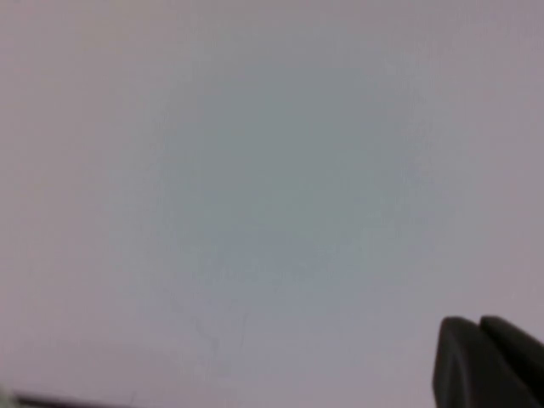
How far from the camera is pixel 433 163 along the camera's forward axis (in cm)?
39.5

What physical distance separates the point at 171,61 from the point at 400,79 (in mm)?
176

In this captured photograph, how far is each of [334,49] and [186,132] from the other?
131 mm

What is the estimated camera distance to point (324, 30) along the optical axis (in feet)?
1.26

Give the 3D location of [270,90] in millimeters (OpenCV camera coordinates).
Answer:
(1, -97, 398)

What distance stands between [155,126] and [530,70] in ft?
0.93

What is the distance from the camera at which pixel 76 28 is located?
0.41 metres

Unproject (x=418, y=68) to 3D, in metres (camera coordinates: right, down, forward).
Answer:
(0.110, -0.109, 0.383)

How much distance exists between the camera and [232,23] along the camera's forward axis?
0.39 meters

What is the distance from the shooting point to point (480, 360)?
0.09 meters

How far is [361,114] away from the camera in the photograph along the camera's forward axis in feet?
1.29

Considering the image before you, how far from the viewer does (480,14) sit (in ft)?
1.22

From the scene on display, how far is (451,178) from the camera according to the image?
1.299 ft

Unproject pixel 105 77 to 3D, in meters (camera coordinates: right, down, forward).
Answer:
(-0.130, -0.109, 0.411)

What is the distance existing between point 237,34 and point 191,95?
0.06 meters

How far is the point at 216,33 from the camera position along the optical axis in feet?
1.29

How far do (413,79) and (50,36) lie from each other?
28.3 cm

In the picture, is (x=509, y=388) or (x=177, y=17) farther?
(x=177, y=17)

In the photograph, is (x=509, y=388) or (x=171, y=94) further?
(x=171, y=94)

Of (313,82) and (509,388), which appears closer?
(509,388)

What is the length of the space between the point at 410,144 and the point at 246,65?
13.9 cm
